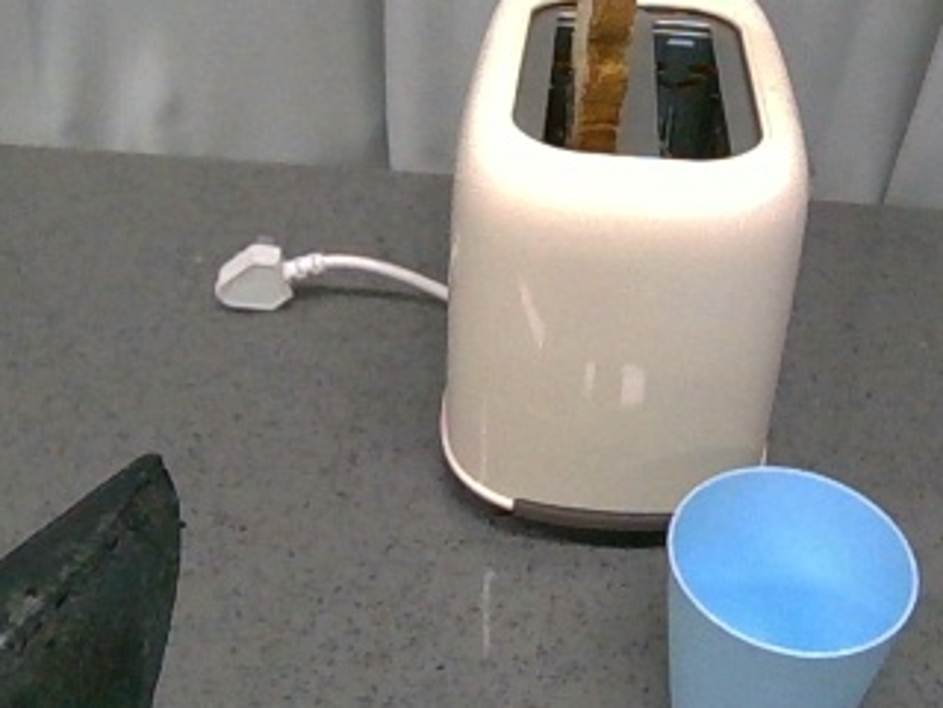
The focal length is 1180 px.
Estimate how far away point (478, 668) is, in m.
0.42
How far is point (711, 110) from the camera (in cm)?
48.6
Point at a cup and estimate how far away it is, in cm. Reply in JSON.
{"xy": [794, 570], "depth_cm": 41.1}
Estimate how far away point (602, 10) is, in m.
0.39
